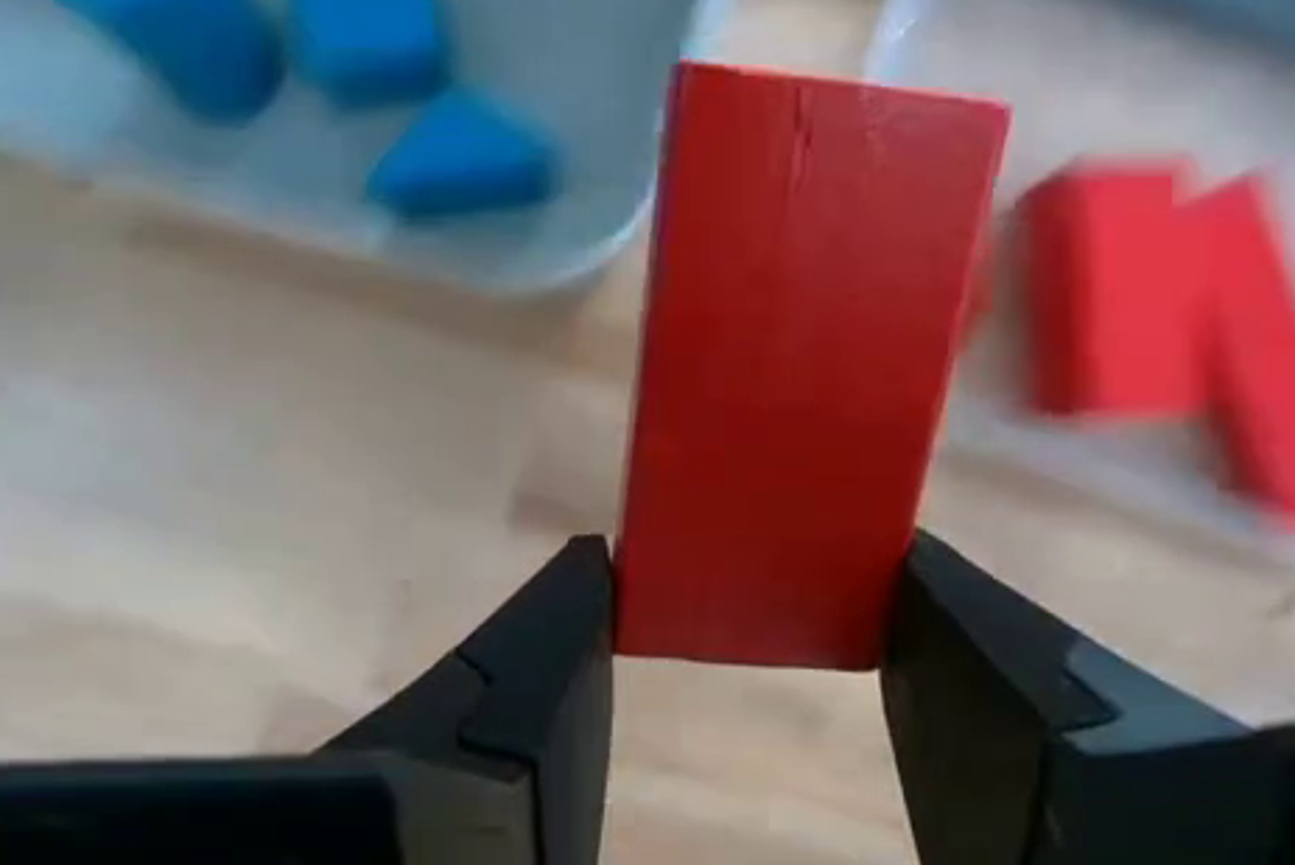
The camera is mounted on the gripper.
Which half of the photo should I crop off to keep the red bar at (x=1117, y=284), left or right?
left
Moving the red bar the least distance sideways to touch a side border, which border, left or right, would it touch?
right
